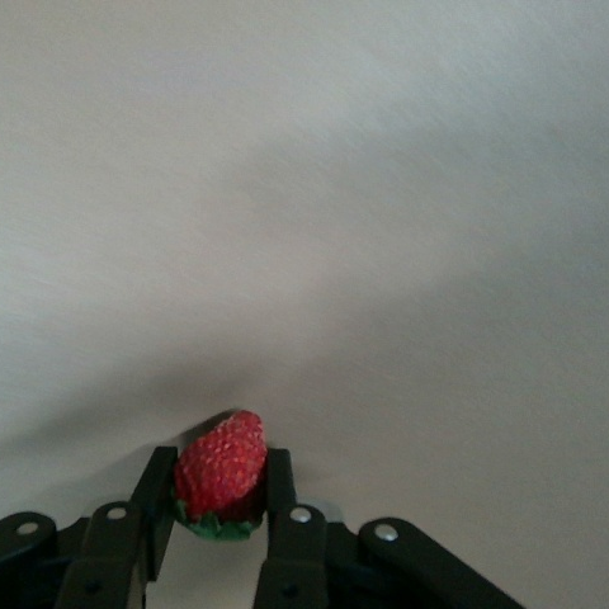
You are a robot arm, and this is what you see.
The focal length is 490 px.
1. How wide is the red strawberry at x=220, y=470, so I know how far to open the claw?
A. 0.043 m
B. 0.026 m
B. 0.026 m
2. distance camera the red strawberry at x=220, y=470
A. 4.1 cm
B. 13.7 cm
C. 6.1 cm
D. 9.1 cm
B. 13.7 cm
